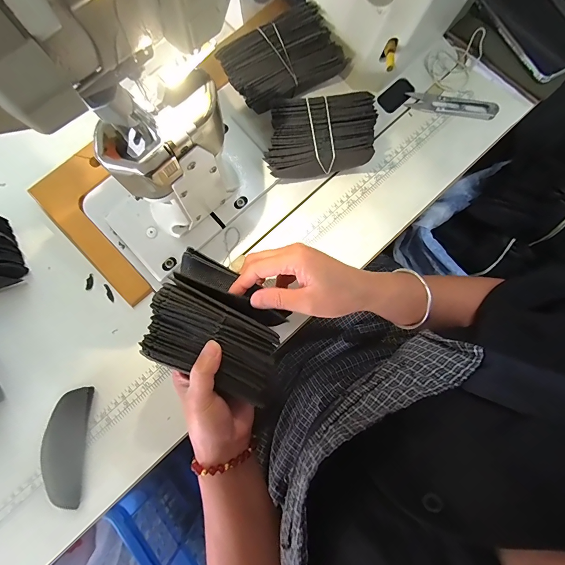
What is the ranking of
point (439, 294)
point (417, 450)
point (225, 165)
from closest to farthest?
point (417, 450) → point (439, 294) → point (225, 165)

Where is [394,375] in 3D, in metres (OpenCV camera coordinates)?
(0.091, 0.075, 0.267)

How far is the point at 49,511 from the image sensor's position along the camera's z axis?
34.3cm

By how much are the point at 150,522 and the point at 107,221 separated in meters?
0.569

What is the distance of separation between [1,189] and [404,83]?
0.552m

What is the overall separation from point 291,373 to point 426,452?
37.9 centimetres

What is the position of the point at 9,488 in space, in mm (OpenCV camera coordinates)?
(-300, 227, 362)

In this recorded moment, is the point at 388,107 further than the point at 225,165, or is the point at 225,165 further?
the point at 388,107

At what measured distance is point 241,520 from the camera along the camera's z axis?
31.0 centimetres

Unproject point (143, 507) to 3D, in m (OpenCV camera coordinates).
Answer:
(-0.264, 0.426, 0.622)

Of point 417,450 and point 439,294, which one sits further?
point 439,294

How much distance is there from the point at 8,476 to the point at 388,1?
2.068 feet

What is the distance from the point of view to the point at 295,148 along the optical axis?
1.229 feet

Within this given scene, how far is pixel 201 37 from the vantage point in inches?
6.02

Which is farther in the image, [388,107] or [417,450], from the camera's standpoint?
[388,107]

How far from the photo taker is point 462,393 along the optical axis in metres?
0.227

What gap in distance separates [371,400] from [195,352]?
0.160 meters

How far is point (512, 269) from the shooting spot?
0.552m

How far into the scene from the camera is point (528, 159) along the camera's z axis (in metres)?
0.520

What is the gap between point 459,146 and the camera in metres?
0.430

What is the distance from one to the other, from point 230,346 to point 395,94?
39.5cm

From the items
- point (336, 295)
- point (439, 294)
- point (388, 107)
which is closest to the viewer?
point (336, 295)

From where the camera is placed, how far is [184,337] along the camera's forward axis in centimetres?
30.0
